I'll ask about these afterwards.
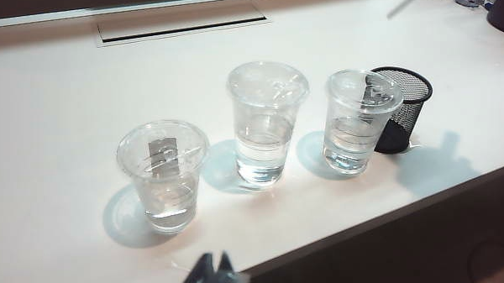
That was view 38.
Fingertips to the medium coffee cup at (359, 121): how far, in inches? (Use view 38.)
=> That's about 15.4 inches.
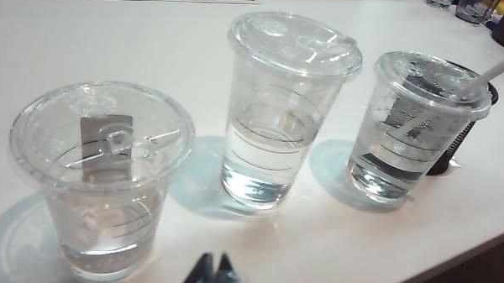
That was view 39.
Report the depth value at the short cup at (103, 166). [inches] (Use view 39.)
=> It's roughly 8.2 inches from the lens.
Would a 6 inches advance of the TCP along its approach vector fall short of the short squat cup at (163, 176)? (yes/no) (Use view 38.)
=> Yes.
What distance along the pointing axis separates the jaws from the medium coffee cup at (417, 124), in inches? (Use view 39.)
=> Roughly 7.8 inches ahead of the tips.
